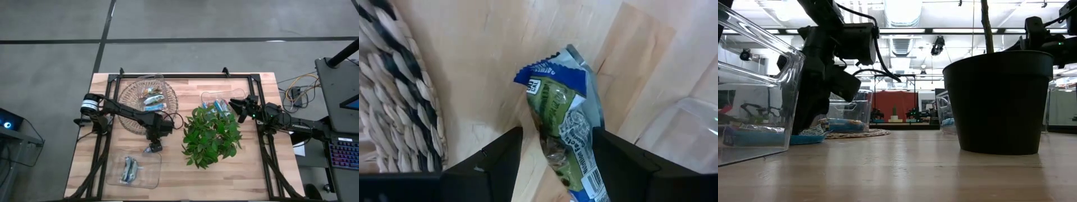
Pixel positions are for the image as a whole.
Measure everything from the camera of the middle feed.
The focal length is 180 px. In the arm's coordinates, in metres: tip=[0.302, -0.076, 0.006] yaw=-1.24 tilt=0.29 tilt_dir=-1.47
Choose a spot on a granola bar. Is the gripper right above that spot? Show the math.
Granola bar: pixel (562, 121)
Going straight down, the gripper lands at: (556, 134)
Gap right in the picture ≈ -0.006 m (measured in the arm's xy plane; from this camera angle, the point appears right of the landing spot)
Gap up in the picture ≈ 0.021 m
Picture right, in the arm's axes = (cos(yaw), sin(yaw)) = (cos(-1.24), sin(-1.24)) = (0.325, -0.946)
Picture up, in the arm's axes = (-sin(yaw), cos(yaw)) = (0.946, 0.325)
Move = gap right × picture right + gap up × picture up = -0.006 × (0.325, -0.946) + 0.021 × (0.946, 0.325) = (0.018, 0.013) m
Goal = tip + move = (0.302, -0.076) + (0.018, 0.013) = (0.320, -0.063) m
Distance to move = √(0.018² + 0.013²) = 0.022 m
Lined up (within 0.02 m)? 0.022 ≥ 0.02, so no
